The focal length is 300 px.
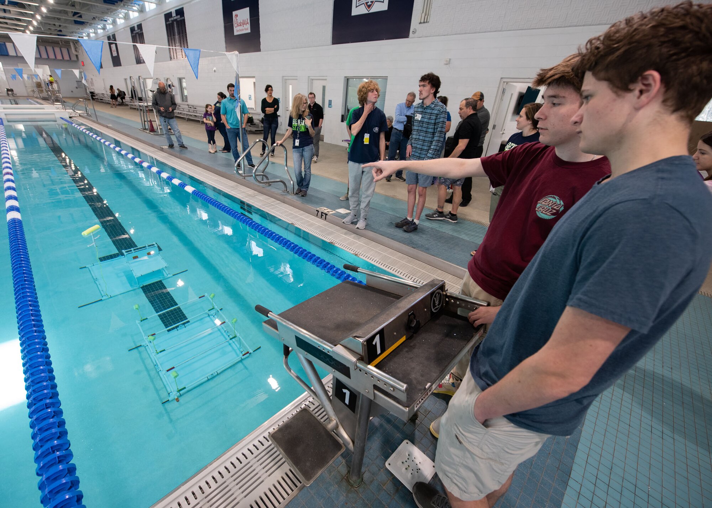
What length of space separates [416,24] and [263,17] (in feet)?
23.1

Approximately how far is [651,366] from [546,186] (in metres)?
2.09

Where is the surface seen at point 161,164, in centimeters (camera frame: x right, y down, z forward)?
(-447, -206, 684)

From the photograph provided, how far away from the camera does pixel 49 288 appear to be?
275 centimetres

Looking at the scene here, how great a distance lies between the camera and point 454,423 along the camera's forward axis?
966 mm

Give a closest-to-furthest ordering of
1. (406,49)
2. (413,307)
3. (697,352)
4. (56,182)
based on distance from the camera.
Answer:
(413,307), (697,352), (56,182), (406,49)

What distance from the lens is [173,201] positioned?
16.4 feet

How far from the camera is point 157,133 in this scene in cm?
998

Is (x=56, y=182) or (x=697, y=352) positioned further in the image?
(x=56, y=182)

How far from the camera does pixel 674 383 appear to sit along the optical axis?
2.07 meters

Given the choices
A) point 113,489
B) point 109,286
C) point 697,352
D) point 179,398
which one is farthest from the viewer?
point 109,286

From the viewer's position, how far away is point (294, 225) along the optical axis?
405 centimetres

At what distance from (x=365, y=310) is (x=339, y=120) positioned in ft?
32.6

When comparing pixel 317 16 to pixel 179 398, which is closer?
pixel 179 398

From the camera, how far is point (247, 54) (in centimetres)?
1242

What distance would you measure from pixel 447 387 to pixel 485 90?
691 centimetres

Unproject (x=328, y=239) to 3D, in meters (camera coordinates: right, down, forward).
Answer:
(-0.34, -0.18, 3.70)

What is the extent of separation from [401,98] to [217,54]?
10.5 m

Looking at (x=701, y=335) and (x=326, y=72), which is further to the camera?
(x=326, y=72)

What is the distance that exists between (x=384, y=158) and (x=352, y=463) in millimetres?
3711

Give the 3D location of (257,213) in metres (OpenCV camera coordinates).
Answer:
(-1.51, -0.62, 4.56)

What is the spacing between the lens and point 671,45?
50 centimetres

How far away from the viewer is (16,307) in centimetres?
235
